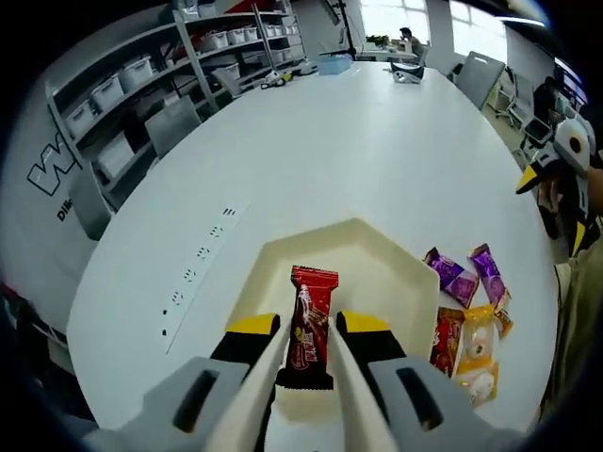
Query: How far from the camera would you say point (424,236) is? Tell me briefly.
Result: 0.224 m.
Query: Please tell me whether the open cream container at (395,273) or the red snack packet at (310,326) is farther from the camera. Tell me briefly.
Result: The open cream container is further away.
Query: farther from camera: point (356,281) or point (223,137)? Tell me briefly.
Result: Probably point (223,137).
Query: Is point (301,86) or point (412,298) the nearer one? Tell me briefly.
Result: point (412,298)
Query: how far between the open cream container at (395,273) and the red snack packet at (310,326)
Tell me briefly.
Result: ~0.123 m
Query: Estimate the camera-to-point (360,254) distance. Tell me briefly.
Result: 0.221 m, roughly.
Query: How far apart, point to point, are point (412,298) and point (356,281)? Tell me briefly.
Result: Somewhere around 0.066 m.
